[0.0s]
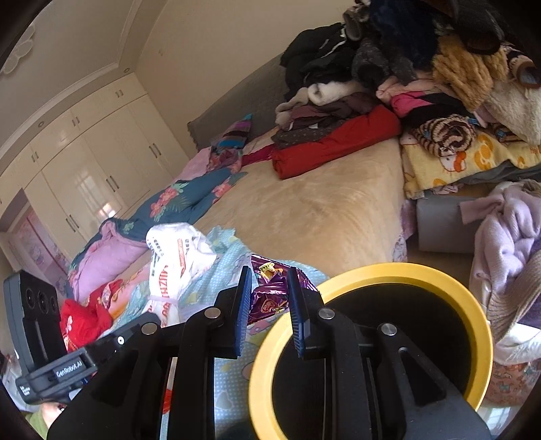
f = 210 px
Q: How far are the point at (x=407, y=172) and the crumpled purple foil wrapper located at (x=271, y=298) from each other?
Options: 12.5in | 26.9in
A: 26.9in
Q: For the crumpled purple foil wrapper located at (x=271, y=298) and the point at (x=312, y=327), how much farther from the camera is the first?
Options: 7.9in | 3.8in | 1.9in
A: 1.9in
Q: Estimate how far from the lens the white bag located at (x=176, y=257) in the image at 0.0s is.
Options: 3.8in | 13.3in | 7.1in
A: 7.1in
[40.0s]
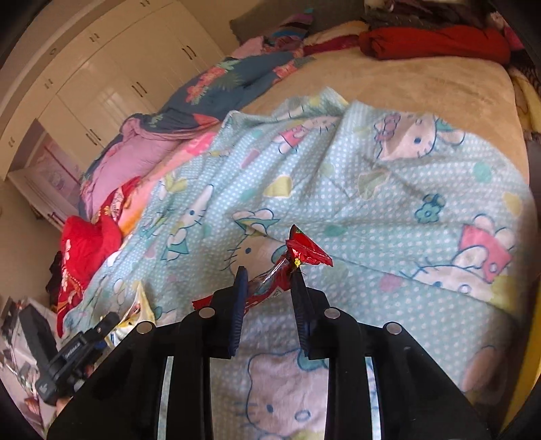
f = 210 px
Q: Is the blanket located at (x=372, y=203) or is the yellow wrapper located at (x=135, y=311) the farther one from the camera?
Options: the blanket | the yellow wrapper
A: the yellow wrapper
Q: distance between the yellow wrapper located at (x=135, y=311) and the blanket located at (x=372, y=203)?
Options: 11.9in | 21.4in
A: 11.9in
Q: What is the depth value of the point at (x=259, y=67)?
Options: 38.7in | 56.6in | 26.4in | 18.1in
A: 26.4in
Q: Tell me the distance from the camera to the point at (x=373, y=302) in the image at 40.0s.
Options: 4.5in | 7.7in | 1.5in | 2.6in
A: 4.5in
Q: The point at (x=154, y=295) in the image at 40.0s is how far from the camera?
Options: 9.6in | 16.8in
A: 9.6in
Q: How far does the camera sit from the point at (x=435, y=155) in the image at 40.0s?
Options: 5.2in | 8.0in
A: 5.2in
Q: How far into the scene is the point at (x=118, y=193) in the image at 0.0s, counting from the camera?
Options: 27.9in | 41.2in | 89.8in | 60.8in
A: 89.8in
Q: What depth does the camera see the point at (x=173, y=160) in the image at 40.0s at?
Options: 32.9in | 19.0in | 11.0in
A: 19.0in
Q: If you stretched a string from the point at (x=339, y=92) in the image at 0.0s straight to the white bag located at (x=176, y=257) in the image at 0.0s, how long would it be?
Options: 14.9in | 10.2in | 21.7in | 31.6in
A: 31.6in
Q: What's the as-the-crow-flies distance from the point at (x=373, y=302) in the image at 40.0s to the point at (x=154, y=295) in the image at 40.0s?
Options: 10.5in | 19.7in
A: 10.5in
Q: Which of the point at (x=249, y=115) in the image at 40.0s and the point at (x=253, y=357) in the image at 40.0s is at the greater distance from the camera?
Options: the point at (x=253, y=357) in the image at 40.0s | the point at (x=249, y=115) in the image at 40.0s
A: the point at (x=249, y=115) in the image at 40.0s
